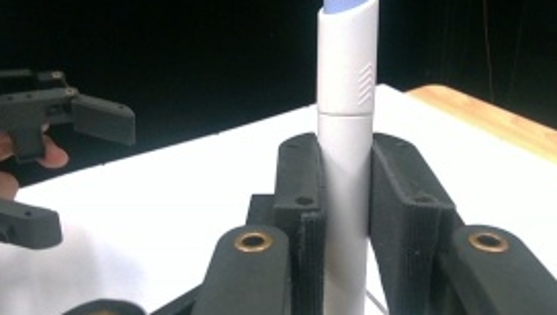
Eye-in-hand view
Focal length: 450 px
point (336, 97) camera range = 95 millimeters.
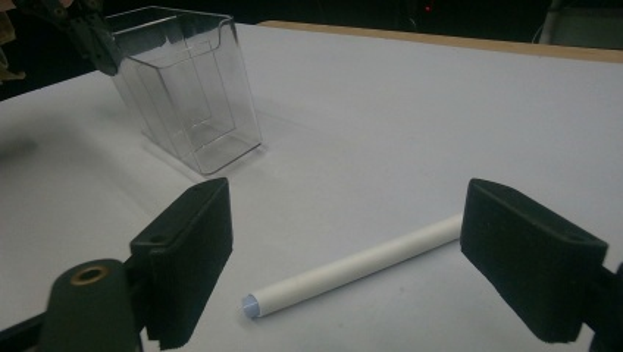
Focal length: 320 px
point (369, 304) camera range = 154 millimeters.
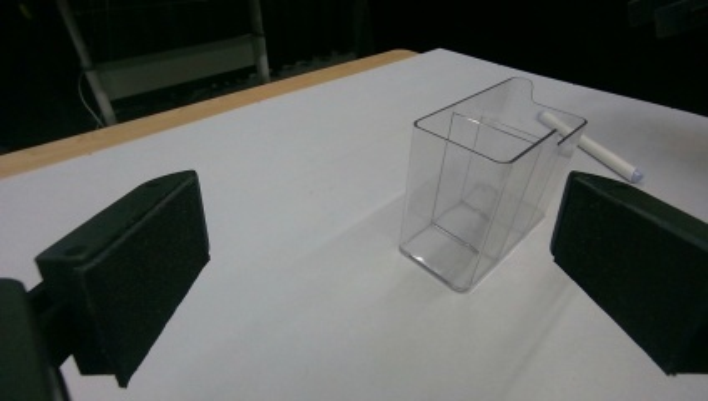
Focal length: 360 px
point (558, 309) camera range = 231 millimeters.
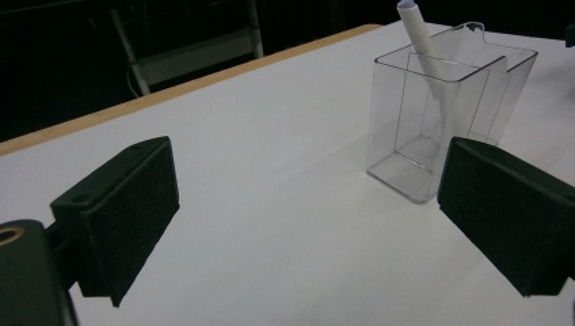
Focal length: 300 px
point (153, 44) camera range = 1663 millimeters.
